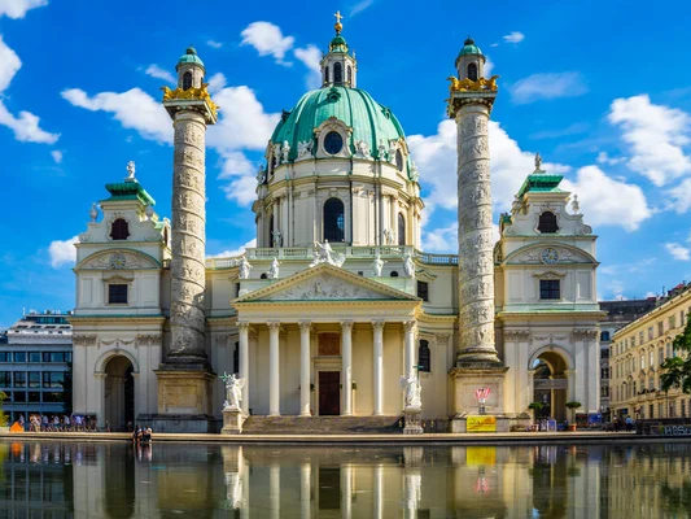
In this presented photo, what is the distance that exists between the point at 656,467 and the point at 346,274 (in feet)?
105

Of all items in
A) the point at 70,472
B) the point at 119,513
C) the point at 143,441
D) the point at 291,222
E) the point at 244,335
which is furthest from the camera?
the point at 291,222

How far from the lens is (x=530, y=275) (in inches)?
2483

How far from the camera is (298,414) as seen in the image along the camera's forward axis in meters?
59.3

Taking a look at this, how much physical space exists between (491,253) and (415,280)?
218 inches

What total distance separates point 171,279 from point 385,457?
30.8m

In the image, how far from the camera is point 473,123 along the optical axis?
59.2m

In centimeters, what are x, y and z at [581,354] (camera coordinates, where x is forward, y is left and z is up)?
(6212, -1618, -653)

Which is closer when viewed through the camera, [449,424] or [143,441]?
[143,441]

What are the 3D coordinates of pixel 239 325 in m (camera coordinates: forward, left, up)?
(57.50, 6.77, -4.17)

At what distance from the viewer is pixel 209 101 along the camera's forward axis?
6135cm

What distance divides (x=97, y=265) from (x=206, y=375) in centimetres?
1229

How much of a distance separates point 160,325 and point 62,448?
76.9 feet

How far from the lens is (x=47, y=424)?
62778 mm

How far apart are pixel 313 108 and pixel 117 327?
23.3 metres

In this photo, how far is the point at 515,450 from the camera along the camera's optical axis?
37724mm

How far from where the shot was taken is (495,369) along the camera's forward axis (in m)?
56.9

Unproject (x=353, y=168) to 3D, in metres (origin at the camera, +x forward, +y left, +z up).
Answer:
(69.01, -0.59, 6.98)

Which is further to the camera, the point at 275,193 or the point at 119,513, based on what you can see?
the point at 275,193

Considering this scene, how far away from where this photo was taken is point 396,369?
60.0 meters

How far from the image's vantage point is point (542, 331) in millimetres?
62536

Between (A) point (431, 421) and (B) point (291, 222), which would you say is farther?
(B) point (291, 222)

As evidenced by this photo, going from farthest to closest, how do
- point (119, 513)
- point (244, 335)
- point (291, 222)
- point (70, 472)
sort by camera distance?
1. point (291, 222)
2. point (244, 335)
3. point (70, 472)
4. point (119, 513)
